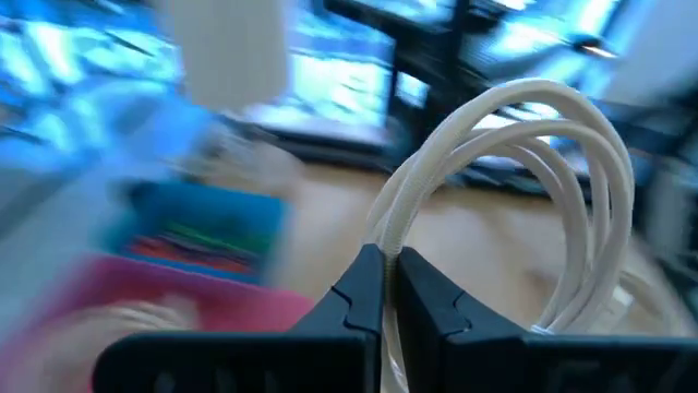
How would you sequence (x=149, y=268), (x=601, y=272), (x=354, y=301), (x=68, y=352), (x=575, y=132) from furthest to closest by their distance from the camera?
(x=149, y=268) → (x=68, y=352) → (x=601, y=272) → (x=575, y=132) → (x=354, y=301)

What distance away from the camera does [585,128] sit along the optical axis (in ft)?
0.390

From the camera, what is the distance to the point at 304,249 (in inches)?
19.02

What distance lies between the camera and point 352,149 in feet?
2.146

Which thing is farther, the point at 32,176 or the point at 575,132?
the point at 32,176

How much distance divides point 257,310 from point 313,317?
1.131 feet

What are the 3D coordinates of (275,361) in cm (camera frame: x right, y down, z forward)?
(-0.8, 1.6, 3.6)

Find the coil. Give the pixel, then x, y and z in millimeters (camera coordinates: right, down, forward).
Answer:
(398, 231), at (13, 9, 100)

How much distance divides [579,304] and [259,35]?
1.216 ft

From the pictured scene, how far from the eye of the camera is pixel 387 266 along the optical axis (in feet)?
0.308

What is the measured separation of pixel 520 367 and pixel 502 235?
1.775 ft

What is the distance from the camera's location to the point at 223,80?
1.279 feet

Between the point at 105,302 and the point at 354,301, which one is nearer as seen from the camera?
the point at 354,301

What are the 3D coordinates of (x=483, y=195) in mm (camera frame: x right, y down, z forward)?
(224, -7, 601)

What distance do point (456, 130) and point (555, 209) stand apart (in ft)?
1.903

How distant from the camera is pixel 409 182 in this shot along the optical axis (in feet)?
0.328

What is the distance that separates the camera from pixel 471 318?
0.063 m

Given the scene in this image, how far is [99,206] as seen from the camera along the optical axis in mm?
505
